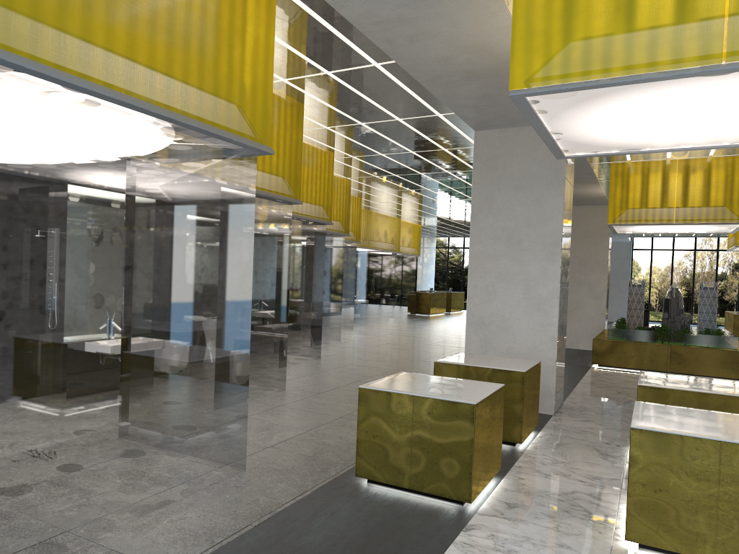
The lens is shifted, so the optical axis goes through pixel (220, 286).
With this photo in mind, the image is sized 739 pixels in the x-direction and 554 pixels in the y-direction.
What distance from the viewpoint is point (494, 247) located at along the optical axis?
11914mm

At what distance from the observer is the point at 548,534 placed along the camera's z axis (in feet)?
19.5

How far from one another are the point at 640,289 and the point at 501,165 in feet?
36.2

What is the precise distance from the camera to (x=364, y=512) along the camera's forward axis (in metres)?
6.32

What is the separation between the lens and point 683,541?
538 centimetres

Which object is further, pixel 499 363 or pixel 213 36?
pixel 499 363

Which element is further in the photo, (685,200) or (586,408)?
(685,200)

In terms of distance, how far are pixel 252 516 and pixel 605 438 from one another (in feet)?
22.5

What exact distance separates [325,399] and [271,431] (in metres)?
2.91

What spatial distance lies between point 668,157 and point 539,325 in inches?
361

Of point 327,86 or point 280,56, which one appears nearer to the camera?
point 280,56

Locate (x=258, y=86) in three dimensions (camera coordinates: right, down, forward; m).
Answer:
(0.46, -2.32, 7.17)

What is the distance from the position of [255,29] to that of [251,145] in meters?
1.34

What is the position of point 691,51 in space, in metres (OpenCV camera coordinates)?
(3.74, -1.86, 4.88)

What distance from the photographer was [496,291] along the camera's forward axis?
11.9m

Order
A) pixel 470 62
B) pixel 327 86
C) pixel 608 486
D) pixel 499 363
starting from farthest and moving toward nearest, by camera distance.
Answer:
1. pixel 327 86
2. pixel 499 363
3. pixel 470 62
4. pixel 608 486

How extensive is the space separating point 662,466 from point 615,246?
42.5m

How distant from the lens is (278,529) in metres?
5.83

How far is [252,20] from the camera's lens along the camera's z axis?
701cm

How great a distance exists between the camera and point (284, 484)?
7068 mm

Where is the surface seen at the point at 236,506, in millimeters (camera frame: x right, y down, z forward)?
(162, 2269, 6359)

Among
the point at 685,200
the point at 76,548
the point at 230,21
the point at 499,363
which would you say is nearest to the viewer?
the point at 76,548

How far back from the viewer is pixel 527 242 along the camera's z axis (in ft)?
38.0
